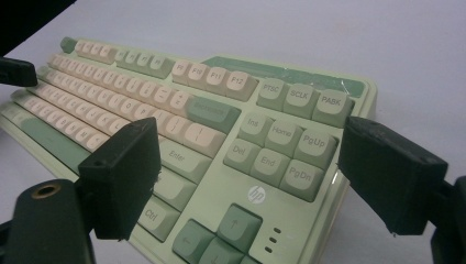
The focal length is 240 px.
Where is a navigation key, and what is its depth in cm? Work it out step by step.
Pixel: (278, 149)
Edge pixels: (277, 151), (289, 122)
Size in pixels = √((289 − 277)² + (151 − 122)²) = 31 px
Physical size ≈ 1.8 cm
Distance from the camera = focal length × physical size / size in pixels = 240 × 1.8 / 31 = 13.9 cm
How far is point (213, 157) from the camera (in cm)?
15.1
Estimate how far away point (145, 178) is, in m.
0.085
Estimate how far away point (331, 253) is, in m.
0.130
